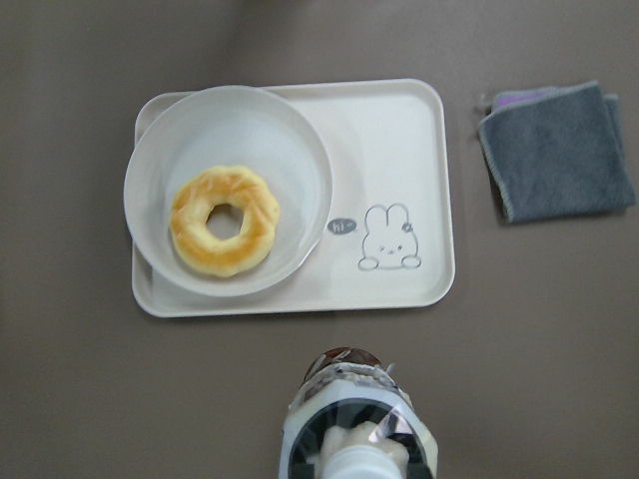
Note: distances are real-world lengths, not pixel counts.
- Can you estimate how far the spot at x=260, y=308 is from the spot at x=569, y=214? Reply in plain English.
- Just about 31.2 cm.
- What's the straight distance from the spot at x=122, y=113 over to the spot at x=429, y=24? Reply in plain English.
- Roughly 33.2 cm in a straight line.
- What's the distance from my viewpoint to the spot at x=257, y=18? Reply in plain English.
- The camera is 48.6 cm from the spot at x=257, y=18.
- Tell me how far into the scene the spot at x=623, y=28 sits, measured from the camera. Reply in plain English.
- 46.8 cm, roughly.
